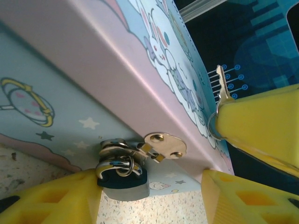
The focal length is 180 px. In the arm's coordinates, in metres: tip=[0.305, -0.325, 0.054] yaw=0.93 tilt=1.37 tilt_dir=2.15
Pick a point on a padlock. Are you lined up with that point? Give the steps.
Padlock: pixel (123, 179)
Spot straight below the gripper: (152, 178)
Offset right in the picture ≈ -0.014 m
Offset up in the picture ≈ -0.004 m
Picture right, in the arm's axes = (cos(yaw), sin(yaw)) = (cos(0.93), sin(0.93)) = (0.598, 0.802)
Picture up, in the arm's axes = (-sin(yaw), cos(yaw)) = (-0.802, 0.598)
Move = offset right × picture right + offset up × picture up = -0.014 × (0.598, 0.802) + (-0.004) × (-0.802, 0.598) = (-0.005, -0.014) m
Target = tip + move = (0.305, -0.325) + (-0.005, -0.014) = (0.300, -0.339) m
Distance to move = √((-0.005)² + (-0.014)²) = 0.015 m
Lined up (within 0.02 m)? 0.015 < 0.02, so yes
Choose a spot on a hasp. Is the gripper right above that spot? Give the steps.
Hasp: pixel (164, 145)
Spot straight below the gripper: (152, 178)
Offset right in the picture ≈ -0.022 m, after correcting for the viewing angle (in raw pixels, the point is right of the landing spot)
Offset up in the picture ≈ 0.002 m
Picture right, in the arm's axes = (cos(yaw), sin(yaw)) = (cos(0.93), sin(0.93)) = (0.598, 0.802)
Picture up, in the arm's axes = (-sin(yaw), cos(yaw)) = (-0.802, 0.598)
Move = offset right × picture right + offset up × picture up = -0.022 × (0.598, 0.802) + 0.002 × (-0.802, 0.598) = (-0.015, -0.016) m
Target = tip + move = (0.305, -0.325) + (-0.015, -0.016) = (0.290, -0.341) m
Distance to move = √((-0.015)² + (-0.016)²) = 0.022 m
Lined up (within 0.02 m)? 0.022 ≥ 0.02, so no
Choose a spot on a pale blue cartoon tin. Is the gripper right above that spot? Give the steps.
Pale blue cartoon tin: pixel (117, 70)
Spot straight below the gripper: (152, 178)
Offset right in the picture ≈ -0.060 m
Offset up in the picture ≈ 0.005 m
Picture right, in the arm's axes = (cos(yaw), sin(yaw)) = (cos(0.93), sin(0.93)) = (0.598, 0.802)
Picture up, in the arm's axes = (-sin(yaw), cos(yaw)) = (-0.802, 0.598)
Move = offset right × picture right + offset up × picture up = -0.060 × (0.598, 0.802) + 0.005 × (-0.802, 0.598) = (-0.040, -0.045) m
Target = tip + move = (0.305, -0.325) + (-0.040, -0.045) = (0.265, -0.370) m
Distance to move = √((-0.040)² + (-0.045)²) = 0.060 m
Lined up (within 0.02 m)? 0.060 ≥ 0.02, so no
